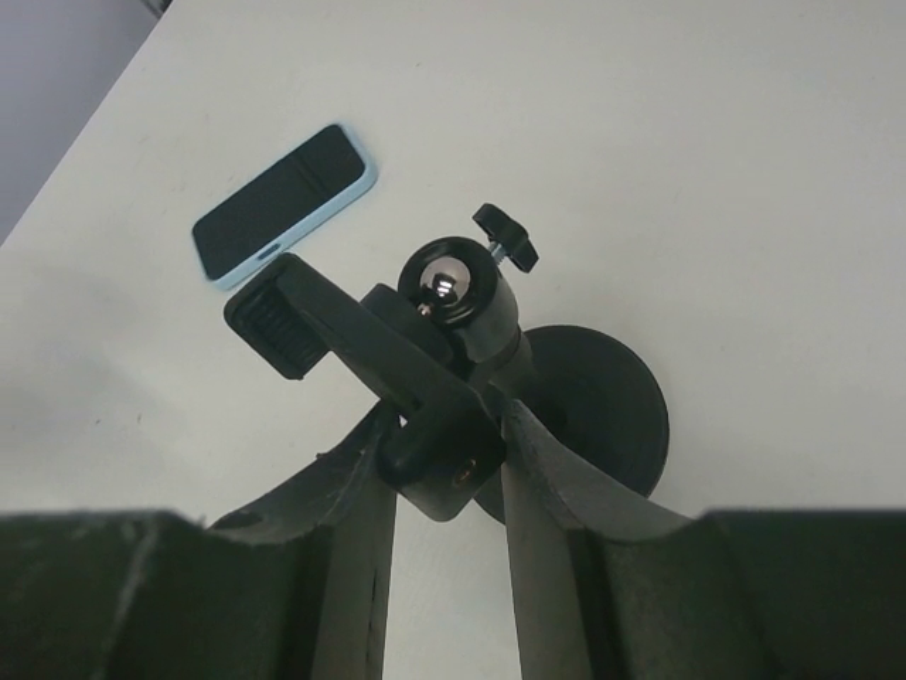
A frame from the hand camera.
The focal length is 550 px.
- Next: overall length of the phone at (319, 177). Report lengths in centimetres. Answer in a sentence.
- I'd say 14.9 centimetres.
